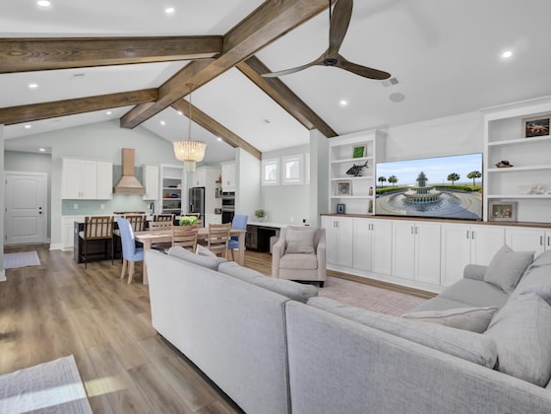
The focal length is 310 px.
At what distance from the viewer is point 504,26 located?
3005 mm

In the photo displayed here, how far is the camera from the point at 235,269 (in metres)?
2.13

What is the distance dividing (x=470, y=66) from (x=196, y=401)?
4.37 metres

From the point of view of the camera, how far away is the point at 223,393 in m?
2.09

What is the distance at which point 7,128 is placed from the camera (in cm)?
640

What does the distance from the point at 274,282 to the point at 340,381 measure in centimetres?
68

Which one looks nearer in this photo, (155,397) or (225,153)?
(155,397)

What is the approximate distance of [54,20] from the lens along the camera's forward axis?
9.02ft

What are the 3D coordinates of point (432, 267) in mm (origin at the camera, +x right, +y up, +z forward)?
(2224, -857, 4248)

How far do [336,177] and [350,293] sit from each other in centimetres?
239

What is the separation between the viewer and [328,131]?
571 centimetres

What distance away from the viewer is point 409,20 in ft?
10.7

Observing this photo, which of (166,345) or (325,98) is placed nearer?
(166,345)

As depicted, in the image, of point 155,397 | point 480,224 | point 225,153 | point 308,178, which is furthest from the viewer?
point 225,153

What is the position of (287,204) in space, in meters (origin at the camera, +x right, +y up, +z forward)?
(0.31, 0.06, 7.40)

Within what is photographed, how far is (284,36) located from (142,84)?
3117 mm

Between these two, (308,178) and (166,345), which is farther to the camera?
(308,178)

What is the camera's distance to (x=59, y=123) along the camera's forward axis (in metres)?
7.26

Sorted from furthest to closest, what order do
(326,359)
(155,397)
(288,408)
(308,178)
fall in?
(308,178) → (155,397) → (288,408) → (326,359)

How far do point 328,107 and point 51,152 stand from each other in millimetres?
7692

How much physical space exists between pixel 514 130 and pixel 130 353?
5104 millimetres

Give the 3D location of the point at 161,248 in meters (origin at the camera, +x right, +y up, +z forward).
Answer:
(-2.03, -0.75, 5.58)

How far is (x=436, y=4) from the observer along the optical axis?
9.84 ft
